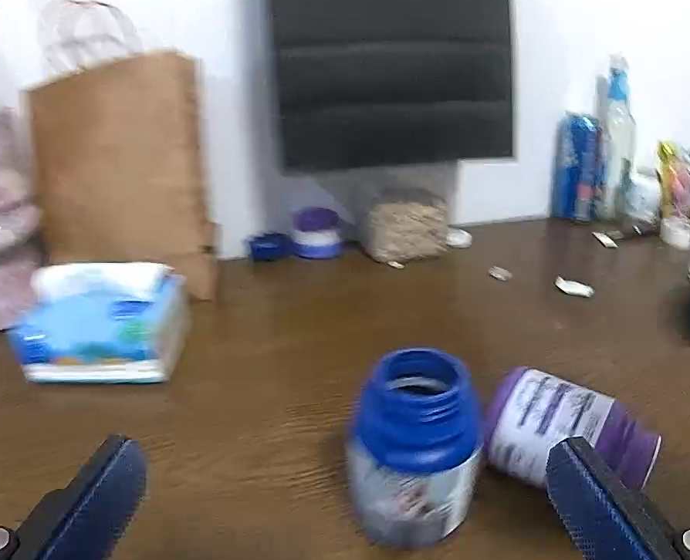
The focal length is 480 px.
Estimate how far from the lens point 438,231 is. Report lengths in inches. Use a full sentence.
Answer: Along the camera's viewing axis, point 438,231 is 21.6 in out.
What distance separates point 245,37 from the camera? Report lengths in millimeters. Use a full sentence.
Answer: The estimated depth of point 245,37 from the camera is 482 mm.
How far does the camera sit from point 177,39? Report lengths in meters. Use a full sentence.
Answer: Point 177,39 sits 0.462 m from the camera.
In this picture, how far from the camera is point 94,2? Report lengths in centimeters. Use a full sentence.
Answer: Measured from the camera, point 94,2 is 41.3 cm away.
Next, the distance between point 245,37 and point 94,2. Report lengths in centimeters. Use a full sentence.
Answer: A straight line from point 245,37 to point 94,2 would be 18.5 cm long.
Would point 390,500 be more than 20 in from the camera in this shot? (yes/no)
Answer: No.
